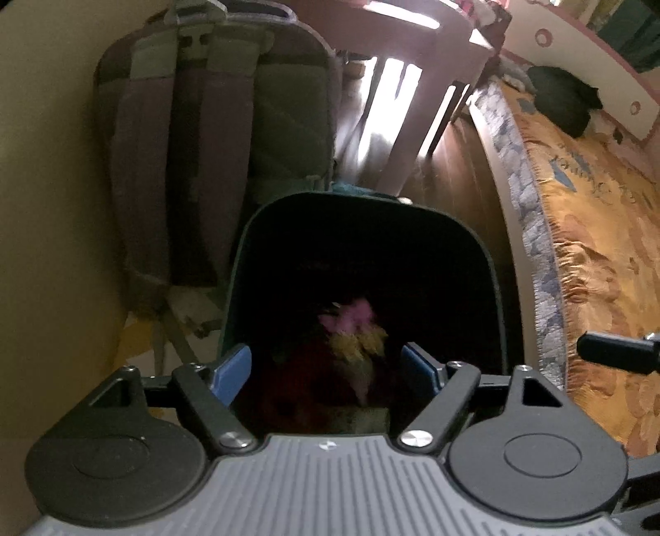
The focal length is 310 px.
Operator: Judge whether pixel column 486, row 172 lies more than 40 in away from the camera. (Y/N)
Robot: Y
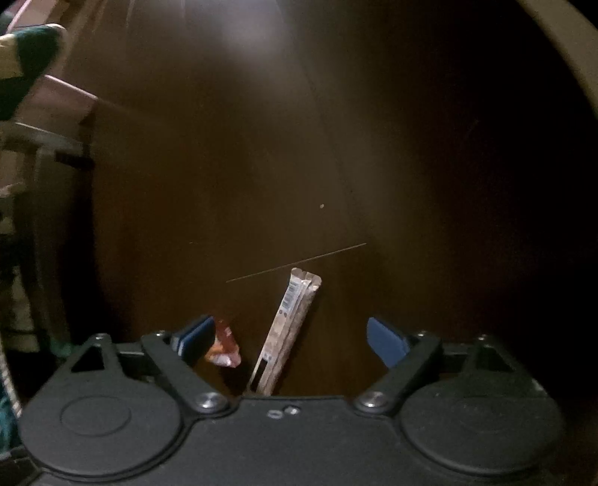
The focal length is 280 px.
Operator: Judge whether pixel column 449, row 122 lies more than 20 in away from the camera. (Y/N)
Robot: N
